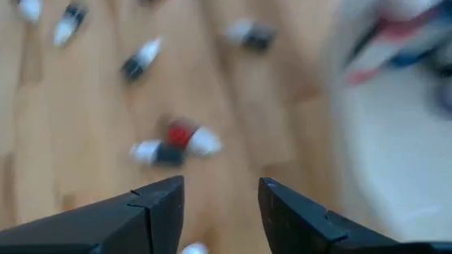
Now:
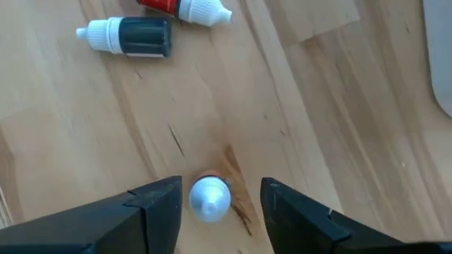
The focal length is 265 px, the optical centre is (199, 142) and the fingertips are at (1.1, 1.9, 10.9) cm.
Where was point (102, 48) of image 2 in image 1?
[143, 161]
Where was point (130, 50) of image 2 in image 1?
[159, 164]
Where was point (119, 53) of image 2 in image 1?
[152, 163]
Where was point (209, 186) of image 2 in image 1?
[193, 250]
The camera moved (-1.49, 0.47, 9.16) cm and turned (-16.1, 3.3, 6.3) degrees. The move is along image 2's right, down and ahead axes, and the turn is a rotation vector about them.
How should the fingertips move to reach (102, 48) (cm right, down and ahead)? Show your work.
Same point in image 1: (143, 161)
Lens distortion: small
With the camera's turn undone = (143, 161) rotated by (16.1, -3.3, -6.3) degrees = (124, 93)
Disparity in y = 93 − 48 = 45 px
Pixels from centre = 93 − 142 = -49 px
Depth = (focal length × move down − pixels from centre × move ahead) / disparity = (265 × 0.47 − (-49) × 9.16) / 45 = (124.55 − (-448.84)) / 45 = 573.39 / 45 = 12.7 cm
Right of the camera = (x − centre x) × depth / focal length = (102 − 199) × 12.7 / 265 = -4.6 cm
Down from the camera = (y − centre y) × depth / focal length = (48 − 142) × 12.7 / 265 = -4.5 cm
Offset = (right, down, depth) − fingertips = (-4.6, -4.5, 12.7) − (1.1, 1.9, 10.9) = (-5.7, -6.4, 1.8) cm
Between the fingers? no
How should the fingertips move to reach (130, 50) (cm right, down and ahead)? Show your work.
Same point in image 1: (159, 164)
Lens distortion: small
With the camera's turn undone = (159, 164) rotated by (16.1, -3.3, -6.3) degrees = (141, 94)
Disparity in y = 94 − 50 = 44 px
Pixels from centre = 94 − 142 = -48 px
Depth = (focal length × move down − pixels from centre × move ahead) / disparity = (265 × 0.47 − (-48) × 9.16) / 44 = (124.55 − (-439.68)) / 44 = 564.23 / 44 = 12.8 cm
Right of the camera = (x − centre x) × depth / focal length = (130 − 199) × 12.8 / 265 = -3.3 cm
Down from the camera = (y − centre y) × depth / focal length = (50 − 142) × 12.8 / 265 = -4.4 cm
Offset = (right, down, depth) − fingertips = (-3.3, -4.4, 12.8) − (1.1, 1.9, 10.9) = (-4.4, -6.3, 1.9) cm
Between the fingers? no
